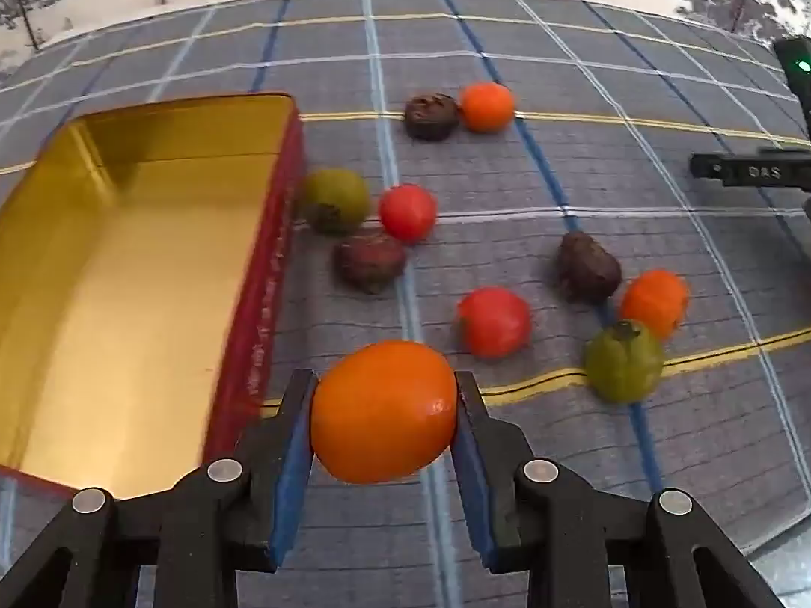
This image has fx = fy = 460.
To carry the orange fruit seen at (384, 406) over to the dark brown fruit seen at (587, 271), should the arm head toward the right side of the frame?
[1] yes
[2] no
[1]

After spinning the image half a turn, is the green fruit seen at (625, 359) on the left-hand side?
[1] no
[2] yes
[2]

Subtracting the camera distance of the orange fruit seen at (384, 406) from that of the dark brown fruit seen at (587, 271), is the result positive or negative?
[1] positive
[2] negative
[1]

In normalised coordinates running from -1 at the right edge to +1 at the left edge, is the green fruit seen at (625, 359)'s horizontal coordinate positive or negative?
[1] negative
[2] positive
[1]

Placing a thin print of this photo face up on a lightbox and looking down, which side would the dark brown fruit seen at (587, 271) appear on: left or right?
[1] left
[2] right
[2]

